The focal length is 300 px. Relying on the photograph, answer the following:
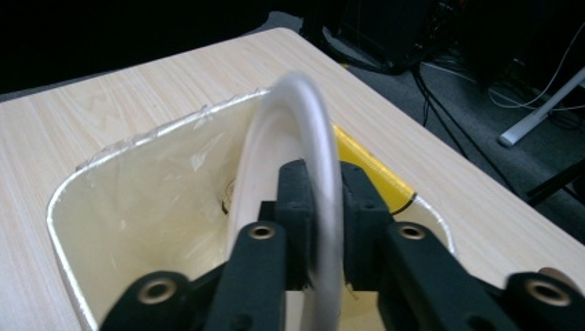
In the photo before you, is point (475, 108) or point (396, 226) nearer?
point (396, 226)

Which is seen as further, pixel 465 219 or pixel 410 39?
pixel 410 39

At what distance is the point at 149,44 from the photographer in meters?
1.094

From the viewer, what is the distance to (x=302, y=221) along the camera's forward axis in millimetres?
76

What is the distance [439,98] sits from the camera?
1604 mm

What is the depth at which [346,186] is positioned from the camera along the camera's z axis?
88mm

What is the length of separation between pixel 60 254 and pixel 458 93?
6.272ft

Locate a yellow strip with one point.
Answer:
(373, 168)

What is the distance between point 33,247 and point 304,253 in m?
0.291

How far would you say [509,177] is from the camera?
1317 mm

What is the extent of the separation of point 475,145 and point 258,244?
1.607 meters

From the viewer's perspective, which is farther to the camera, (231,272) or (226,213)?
(226,213)

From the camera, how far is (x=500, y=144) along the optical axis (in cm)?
144.8

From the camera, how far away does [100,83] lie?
0.390 meters

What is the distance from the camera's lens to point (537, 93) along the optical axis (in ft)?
5.729

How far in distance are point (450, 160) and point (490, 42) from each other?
1555mm

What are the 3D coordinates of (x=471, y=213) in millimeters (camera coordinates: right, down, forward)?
(214, 57, 356)

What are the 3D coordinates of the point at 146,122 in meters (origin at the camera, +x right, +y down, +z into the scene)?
(-0.176, -0.052, 0.363)

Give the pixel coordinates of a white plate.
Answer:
(304, 138)
